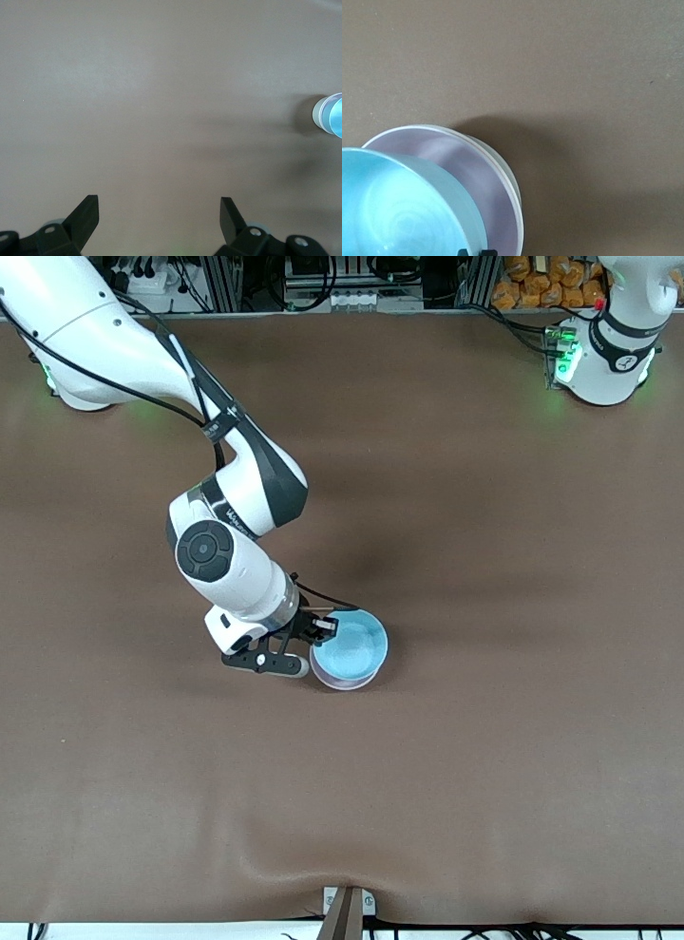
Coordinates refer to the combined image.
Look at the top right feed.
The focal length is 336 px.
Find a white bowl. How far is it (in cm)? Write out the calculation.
Location: (518, 207)
Endpoints: (406, 126), (523, 242)
Apparent size = √((523 - 406)² + (242 - 126)²) = 165 px
Physical size ≈ 10.0 cm
Depth = focal length · physical size / apparent size = 336 · 10.0 / 165 = 20.4 cm
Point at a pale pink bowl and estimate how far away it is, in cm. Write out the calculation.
Location: (469, 175)
Endpoints: (406, 126), (523, 242)
Apparent size = √((523 - 406)² + (242 - 126)²) = 165 px
Physical size ≈ 10.0 cm
Depth = focal length · physical size / apparent size = 336 · 10.0 / 165 = 20.4 cm
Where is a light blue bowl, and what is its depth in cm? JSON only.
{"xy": [364, 228], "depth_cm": 19.4}
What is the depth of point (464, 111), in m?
0.23
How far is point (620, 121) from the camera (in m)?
0.21
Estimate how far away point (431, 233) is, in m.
0.19
